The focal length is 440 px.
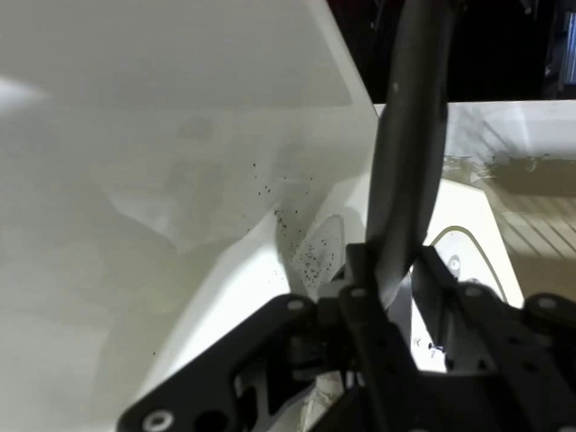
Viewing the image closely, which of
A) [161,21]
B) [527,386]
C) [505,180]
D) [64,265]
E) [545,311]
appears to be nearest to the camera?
[527,386]

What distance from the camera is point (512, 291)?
39.7 cm

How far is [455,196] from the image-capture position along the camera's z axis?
421 millimetres

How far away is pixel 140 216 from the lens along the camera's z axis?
7.25 inches

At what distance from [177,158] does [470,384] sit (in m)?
0.151

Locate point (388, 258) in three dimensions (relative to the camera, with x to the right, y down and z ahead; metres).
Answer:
(0.035, 0.015, 0.149)

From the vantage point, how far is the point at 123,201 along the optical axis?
0.177 meters

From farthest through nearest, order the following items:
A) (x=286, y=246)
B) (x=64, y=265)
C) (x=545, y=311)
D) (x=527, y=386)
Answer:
(x=286, y=246) > (x=64, y=265) > (x=545, y=311) > (x=527, y=386)

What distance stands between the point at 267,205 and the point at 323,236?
0.247ft

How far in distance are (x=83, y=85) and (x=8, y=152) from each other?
0.113 feet

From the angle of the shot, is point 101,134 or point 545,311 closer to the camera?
point 545,311

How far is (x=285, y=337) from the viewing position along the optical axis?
4.23 inches

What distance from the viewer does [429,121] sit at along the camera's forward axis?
0.415ft

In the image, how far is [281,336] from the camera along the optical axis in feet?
0.349

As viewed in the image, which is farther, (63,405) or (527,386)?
(63,405)

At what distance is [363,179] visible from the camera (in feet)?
1.210

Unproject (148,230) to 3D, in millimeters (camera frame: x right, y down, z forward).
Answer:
(-58, 6, 188)

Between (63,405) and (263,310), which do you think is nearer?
(263,310)

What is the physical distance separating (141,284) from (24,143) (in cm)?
7.2

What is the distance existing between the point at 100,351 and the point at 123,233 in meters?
0.047

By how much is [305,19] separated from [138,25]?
0.416ft

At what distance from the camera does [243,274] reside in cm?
24.7

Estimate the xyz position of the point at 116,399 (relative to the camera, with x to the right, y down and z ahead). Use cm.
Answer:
(-7.0, 7.5, 18.3)
